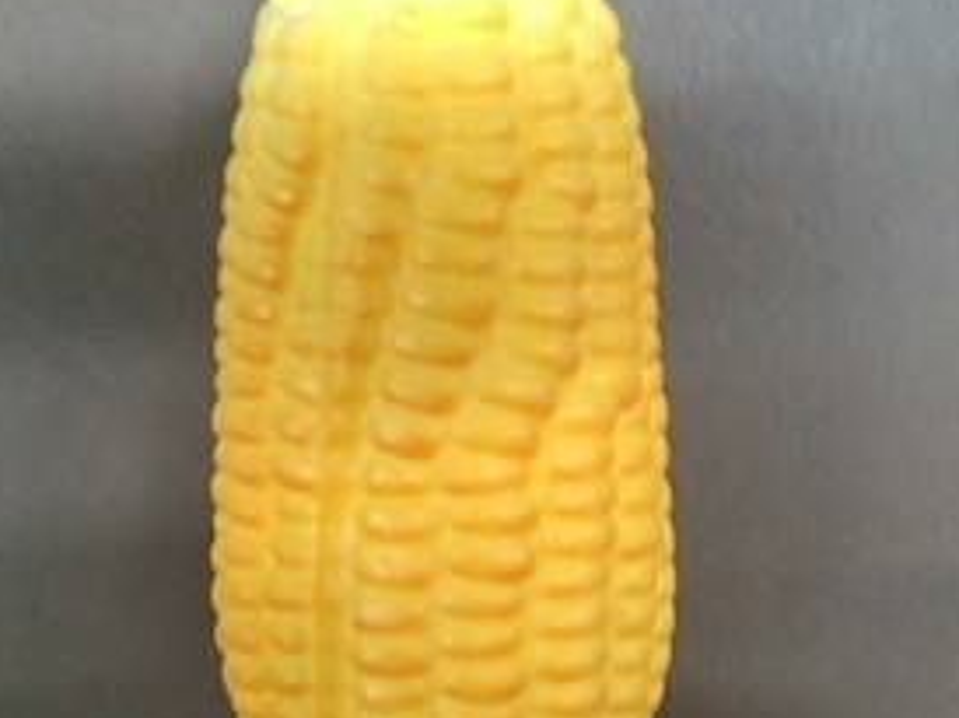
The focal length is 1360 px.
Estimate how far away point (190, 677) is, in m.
0.164
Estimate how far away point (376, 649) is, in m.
0.123
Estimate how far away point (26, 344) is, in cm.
15.6
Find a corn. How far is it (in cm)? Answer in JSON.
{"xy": [446, 544], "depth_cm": 12.2}
